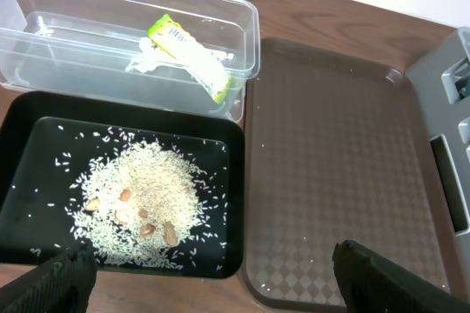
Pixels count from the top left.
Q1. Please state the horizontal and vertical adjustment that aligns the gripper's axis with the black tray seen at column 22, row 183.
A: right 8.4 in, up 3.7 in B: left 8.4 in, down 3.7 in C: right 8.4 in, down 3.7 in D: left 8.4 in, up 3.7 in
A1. B: left 8.4 in, down 3.7 in

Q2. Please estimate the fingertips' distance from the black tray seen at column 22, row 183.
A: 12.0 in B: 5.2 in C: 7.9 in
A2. A: 12.0 in

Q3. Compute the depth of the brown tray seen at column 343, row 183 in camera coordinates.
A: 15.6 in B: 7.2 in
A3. A: 15.6 in

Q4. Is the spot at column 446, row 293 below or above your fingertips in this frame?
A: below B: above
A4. A: below

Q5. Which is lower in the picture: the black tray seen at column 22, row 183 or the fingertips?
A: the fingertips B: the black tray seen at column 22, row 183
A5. A: the fingertips

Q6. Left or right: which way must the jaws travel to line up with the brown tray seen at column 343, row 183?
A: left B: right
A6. B: right

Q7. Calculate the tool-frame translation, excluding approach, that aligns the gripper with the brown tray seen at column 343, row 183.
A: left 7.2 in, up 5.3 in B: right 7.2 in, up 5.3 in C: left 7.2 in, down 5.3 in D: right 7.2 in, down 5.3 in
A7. D: right 7.2 in, down 5.3 in

